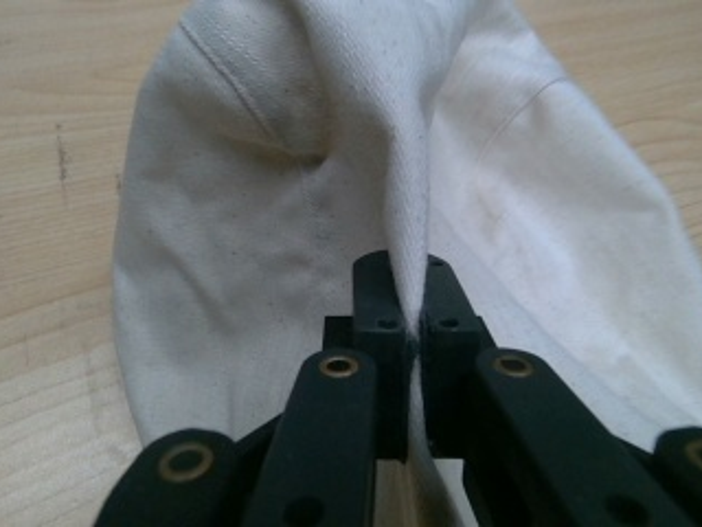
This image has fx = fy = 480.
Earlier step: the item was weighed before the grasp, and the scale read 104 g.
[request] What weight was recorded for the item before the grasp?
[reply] The recorded weight was 104 g.
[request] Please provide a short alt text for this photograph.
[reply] Black gripper pinching off-white fabric on a wooden surface
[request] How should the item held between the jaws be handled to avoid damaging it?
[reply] Grip gently and lift slowly.
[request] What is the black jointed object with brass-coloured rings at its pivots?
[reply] It is a robotic or hand-held gripper.
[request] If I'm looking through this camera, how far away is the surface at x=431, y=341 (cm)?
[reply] 8.0
